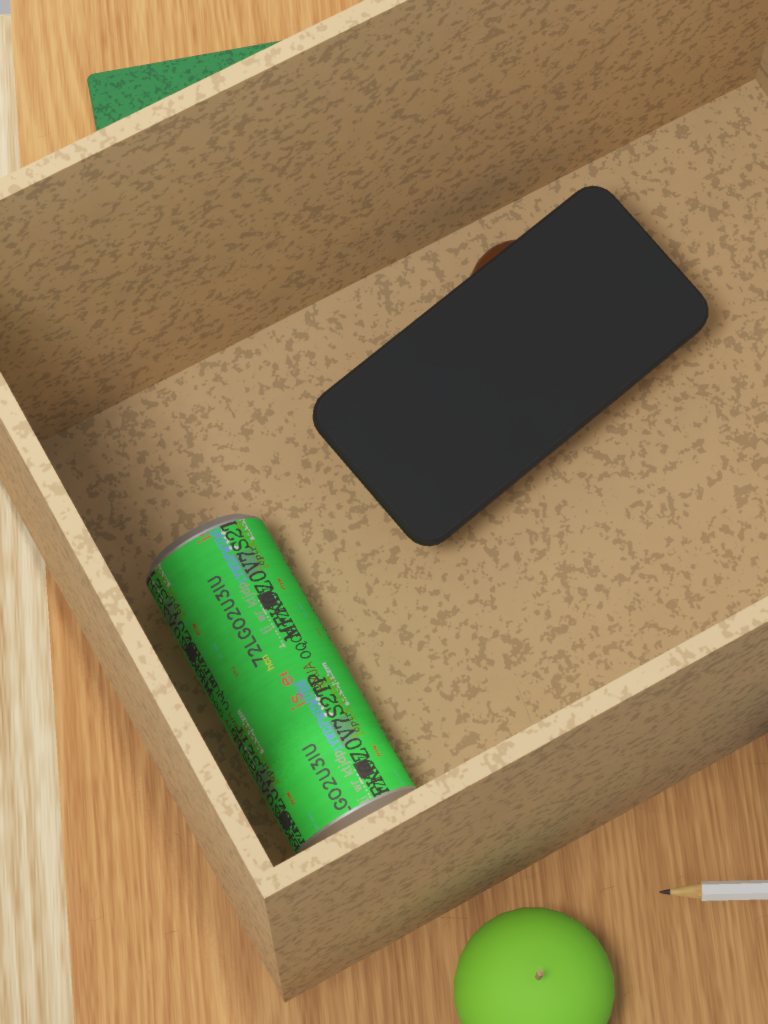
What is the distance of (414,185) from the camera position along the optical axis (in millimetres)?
1047

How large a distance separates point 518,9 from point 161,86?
210mm

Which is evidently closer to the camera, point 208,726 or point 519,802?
point 519,802

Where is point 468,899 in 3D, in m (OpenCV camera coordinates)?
(0.033, 0.153, 1.020)

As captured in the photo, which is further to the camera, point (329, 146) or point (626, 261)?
point (626, 261)

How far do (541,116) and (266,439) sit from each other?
0.574 feet

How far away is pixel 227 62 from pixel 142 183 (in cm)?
20.6

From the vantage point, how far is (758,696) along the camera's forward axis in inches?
37.48

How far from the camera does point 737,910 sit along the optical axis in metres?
1.02

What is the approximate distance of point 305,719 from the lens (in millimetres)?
987

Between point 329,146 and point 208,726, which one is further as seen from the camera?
point 208,726

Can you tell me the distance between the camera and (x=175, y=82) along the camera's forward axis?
110.8cm

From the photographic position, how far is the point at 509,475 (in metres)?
1.03

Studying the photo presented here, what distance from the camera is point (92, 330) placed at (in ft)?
3.31

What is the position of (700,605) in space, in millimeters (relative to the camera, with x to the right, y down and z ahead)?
(129, 38, 1058)

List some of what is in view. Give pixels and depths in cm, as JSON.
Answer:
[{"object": "phone", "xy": [509, 365], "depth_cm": 104.2}]

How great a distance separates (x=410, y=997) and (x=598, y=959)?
0.08 meters

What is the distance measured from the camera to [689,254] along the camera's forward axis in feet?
3.64
